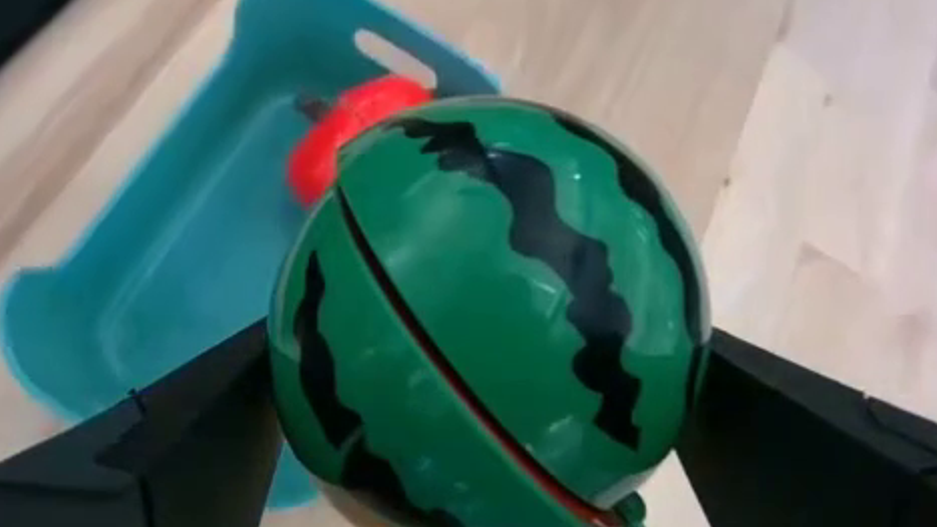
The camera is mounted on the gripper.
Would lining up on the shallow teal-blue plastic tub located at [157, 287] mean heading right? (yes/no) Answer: no
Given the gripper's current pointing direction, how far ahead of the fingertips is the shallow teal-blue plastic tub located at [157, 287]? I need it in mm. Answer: About 110 mm along the axis.
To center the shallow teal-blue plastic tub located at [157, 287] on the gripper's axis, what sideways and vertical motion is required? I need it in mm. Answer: The gripper should go 99 mm to the left and 43 mm down.
